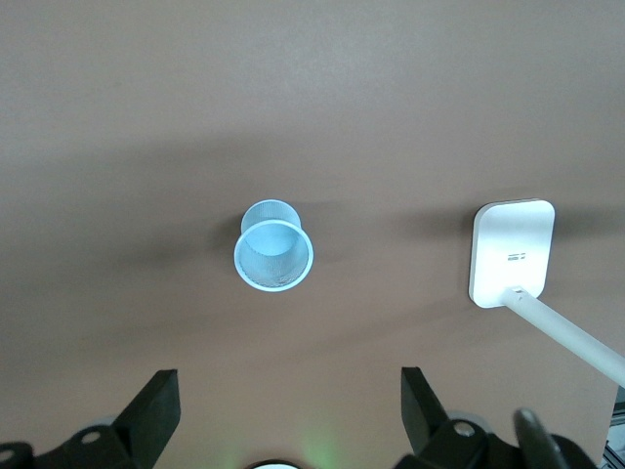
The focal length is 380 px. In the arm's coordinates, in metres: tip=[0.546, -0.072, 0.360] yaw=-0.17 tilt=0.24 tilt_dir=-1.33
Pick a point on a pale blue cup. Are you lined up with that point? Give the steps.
Pale blue cup: pixel (274, 256)
Spot straight below the gripper: (277, 192)
Offset right in the picture ~ -0.007 m
Offset up in the picture ~ -0.088 m
Picture right, in the arm's axes = (cos(yaw), sin(yaw)) = (cos(-0.17), sin(-0.17)) = (0.986, -0.169)
Picture up, in the arm's axes = (-sin(yaw), cos(yaw)) = (0.169, 0.986)
Move = offset right * picture right + offset up * picture up = -0.007 * (0.986, -0.169) + (-0.088) * (0.169, 0.986) = (-0.022, -0.086) m
New position = tip + move = (0.546, -0.072) + (-0.022, -0.086) = (0.524, -0.158) m
Distance to move = sqrt((-0.022)**2 + (-0.086)**2) = 0.089 m
Lined up (within 0.02 m)? 0.089 >= 0.02, so no
